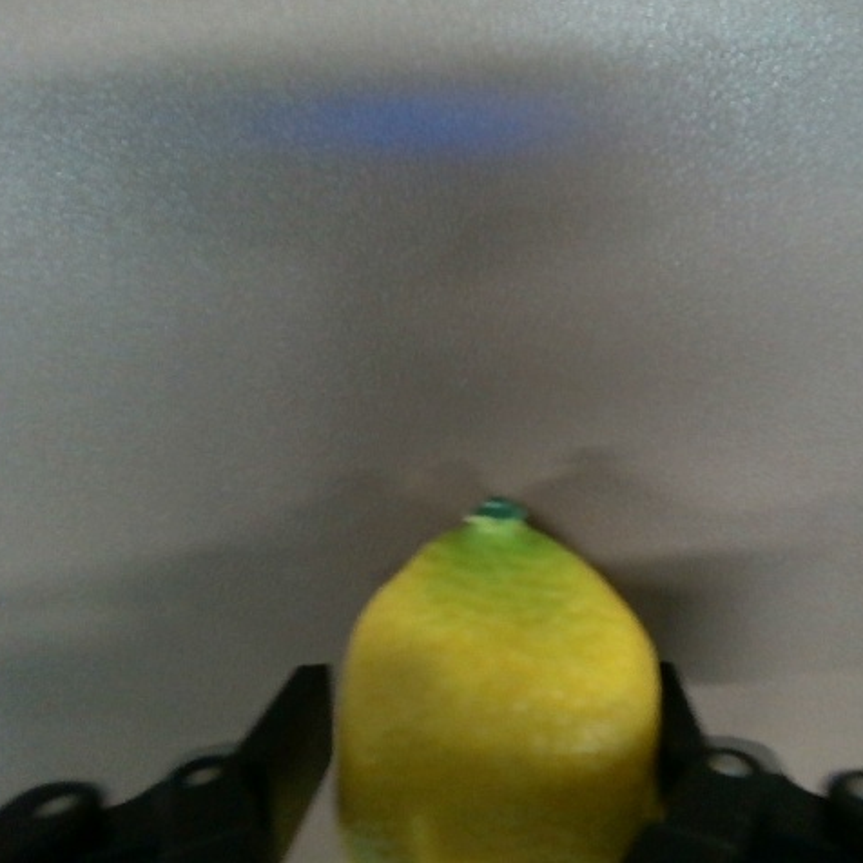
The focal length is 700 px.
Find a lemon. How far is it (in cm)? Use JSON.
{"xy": [501, 677], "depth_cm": 11.8}
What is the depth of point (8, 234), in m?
0.124
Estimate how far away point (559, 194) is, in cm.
11.9
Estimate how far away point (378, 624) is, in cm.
13.0
